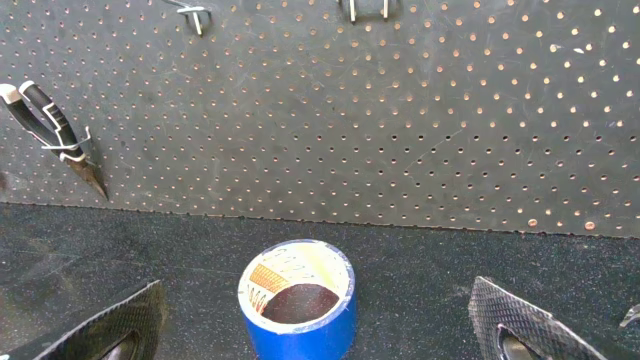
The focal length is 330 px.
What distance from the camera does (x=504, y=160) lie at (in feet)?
1.05

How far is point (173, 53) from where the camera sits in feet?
1.14

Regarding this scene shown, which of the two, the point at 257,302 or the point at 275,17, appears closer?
the point at 257,302

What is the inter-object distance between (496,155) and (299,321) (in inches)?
9.53

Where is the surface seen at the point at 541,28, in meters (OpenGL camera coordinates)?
(0.184, 0.128, -0.268)

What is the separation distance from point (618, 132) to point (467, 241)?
16.2cm

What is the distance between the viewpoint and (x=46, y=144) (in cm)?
38.0

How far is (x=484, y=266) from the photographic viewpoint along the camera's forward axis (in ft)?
1.02

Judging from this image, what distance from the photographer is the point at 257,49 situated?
1.070ft

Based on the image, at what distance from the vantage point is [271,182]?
0.39 m

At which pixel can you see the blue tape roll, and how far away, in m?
(297,300), 0.295 m

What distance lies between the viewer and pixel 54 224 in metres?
0.43

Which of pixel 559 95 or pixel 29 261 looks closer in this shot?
pixel 559 95

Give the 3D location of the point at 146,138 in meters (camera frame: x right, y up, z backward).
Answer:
(-0.210, 0.055, -0.399)

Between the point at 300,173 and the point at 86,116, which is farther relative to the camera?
the point at 86,116

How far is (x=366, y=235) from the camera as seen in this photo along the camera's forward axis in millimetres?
366

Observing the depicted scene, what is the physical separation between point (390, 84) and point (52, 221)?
0.47 metres

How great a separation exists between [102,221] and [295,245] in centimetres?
31.1
